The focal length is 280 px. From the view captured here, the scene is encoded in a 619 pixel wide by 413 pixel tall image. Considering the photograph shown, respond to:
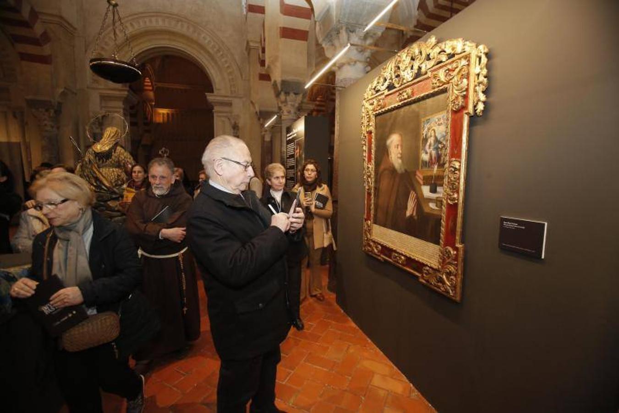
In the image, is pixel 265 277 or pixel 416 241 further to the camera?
pixel 416 241

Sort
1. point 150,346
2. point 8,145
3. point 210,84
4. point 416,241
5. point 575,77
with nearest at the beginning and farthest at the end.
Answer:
1. point 575,77
2. point 416,241
3. point 150,346
4. point 8,145
5. point 210,84

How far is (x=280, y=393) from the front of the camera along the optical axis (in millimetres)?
2350

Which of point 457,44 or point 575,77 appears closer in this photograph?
point 575,77

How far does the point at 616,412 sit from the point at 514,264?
0.69 metres

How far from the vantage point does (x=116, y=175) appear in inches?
150

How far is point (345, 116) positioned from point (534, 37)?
2.18m

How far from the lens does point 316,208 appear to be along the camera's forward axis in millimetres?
3594

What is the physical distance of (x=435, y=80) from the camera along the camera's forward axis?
1909mm

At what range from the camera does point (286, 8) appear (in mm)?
4820

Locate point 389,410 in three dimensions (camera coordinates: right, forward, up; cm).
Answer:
(63, 217, -160)

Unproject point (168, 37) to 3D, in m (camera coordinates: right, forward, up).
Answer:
(-4.24, 8.27, 5.06)

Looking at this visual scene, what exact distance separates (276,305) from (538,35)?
195 centimetres

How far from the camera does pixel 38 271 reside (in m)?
1.61

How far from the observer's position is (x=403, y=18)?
4406mm

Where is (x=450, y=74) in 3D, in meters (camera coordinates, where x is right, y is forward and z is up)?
(0.91, 1.78, 0.85)

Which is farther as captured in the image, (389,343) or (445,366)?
(389,343)

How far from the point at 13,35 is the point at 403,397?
33.4 feet

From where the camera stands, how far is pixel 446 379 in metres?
2.01

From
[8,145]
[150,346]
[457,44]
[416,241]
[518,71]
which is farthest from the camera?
[8,145]

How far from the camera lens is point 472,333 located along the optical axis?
180 cm

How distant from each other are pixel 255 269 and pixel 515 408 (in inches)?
64.9

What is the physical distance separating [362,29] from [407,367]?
3.71 metres
